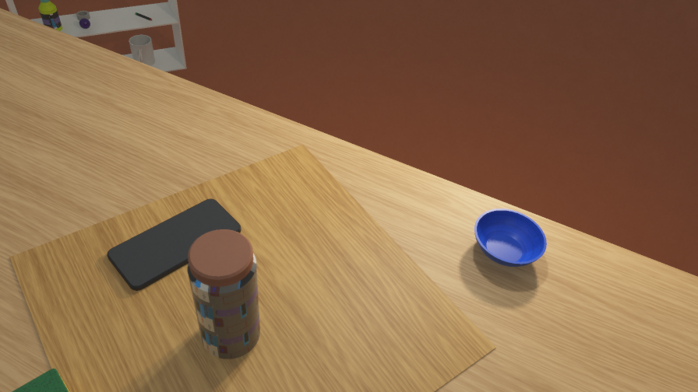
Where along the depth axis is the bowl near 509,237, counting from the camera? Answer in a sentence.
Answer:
The distance from the camera to the bowl near 509,237 is 0.742 metres.
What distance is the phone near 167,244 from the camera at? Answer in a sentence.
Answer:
From the lens, the phone near 167,244 is about 0.678 metres away.
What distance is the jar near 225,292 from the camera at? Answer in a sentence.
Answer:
Seen from the camera, the jar near 225,292 lies at a depth of 0.498 metres.
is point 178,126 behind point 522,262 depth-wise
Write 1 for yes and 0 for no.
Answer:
1
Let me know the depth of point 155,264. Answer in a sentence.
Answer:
By my estimate, point 155,264 is 0.656 metres from the camera.
